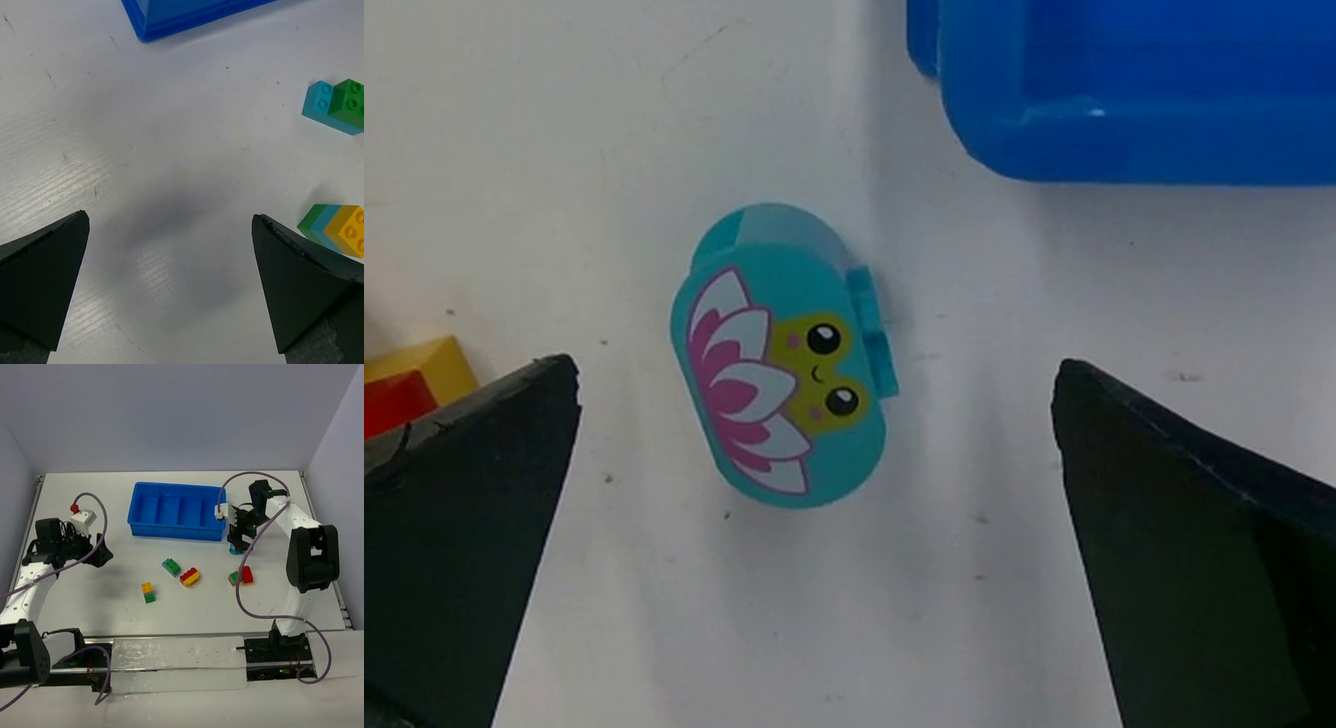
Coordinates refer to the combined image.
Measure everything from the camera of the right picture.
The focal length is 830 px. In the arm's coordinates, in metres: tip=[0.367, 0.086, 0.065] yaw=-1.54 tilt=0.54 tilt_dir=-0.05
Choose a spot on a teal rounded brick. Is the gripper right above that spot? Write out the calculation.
Teal rounded brick: pixel (783, 382)
Spot straight below the gripper: (811, 335)
Offset right in the image ≈ -0.005 m
Offset up in the image ≈ -0.010 m
Image right, in the arm's axes = (cos(yaw), sin(yaw)) = (cos(-1.54), sin(-1.54)) = (0.031, -1.000)
Image up, in the arm's axes = (-sin(yaw), cos(yaw)) = (1.000, 0.031)
Move = offset right × image right + offset up × image up = -0.005 × (0.031, -1.000) + (-0.010) × (1.000, 0.031) = (-0.010, 0.005) m
Target = tip + move = (0.367, 0.086) + (-0.010, 0.005) = (0.357, 0.091) m
Length of the move = √((-0.010)² + 0.005²) = 0.011 m
Lined up (within 0.02 m)? 0.011 < 0.02, so yes
